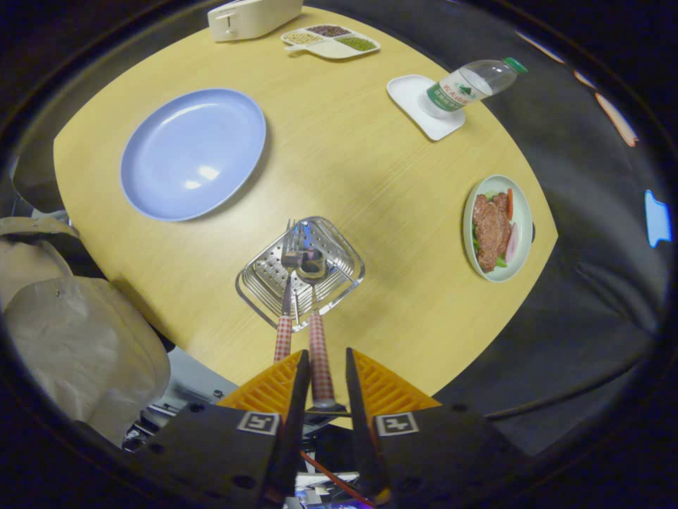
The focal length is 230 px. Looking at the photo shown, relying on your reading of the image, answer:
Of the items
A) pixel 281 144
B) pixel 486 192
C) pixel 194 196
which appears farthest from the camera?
pixel 486 192

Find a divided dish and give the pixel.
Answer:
(331,41)

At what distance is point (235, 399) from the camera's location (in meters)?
0.08

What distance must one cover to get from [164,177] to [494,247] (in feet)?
1.64

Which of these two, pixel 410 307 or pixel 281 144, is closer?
pixel 281 144

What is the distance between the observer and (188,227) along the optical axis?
0.855ft

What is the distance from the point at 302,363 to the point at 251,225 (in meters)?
0.21

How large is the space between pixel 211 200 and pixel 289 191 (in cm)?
9.9

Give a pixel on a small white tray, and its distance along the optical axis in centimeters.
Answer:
(407, 95), 28.5 centimeters

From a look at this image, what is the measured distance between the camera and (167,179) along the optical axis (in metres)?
0.24

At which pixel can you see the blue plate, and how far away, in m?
(192, 151), 0.237 m

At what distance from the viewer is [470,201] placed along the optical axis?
30.2cm

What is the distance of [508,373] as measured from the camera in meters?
0.45

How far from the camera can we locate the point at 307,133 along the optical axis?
0.27m

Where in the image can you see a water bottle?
(470, 85)

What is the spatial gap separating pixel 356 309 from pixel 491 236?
24.6cm

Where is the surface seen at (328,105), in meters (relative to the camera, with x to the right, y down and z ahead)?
(-0.015, -0.249, 0.270)

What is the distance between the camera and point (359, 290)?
31.3 cm

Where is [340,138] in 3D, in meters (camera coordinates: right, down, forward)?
(0.002, -0.184, 0.282)

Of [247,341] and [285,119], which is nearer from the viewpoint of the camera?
[285,119]

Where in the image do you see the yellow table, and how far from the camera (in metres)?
(376, 177), 0.299 metres

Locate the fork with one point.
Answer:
(284, 332)

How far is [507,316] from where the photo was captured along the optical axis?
386 millimetres
